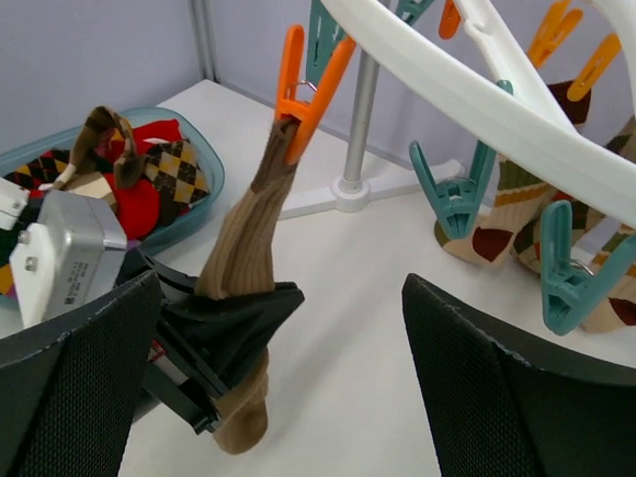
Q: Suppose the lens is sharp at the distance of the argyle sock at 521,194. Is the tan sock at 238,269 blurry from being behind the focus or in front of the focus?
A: in front of the focus
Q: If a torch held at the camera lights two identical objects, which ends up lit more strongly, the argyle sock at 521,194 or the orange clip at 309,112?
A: the orange clip
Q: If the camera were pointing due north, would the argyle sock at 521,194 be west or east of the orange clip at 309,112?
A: east
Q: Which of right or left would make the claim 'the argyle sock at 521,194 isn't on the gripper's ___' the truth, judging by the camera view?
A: left
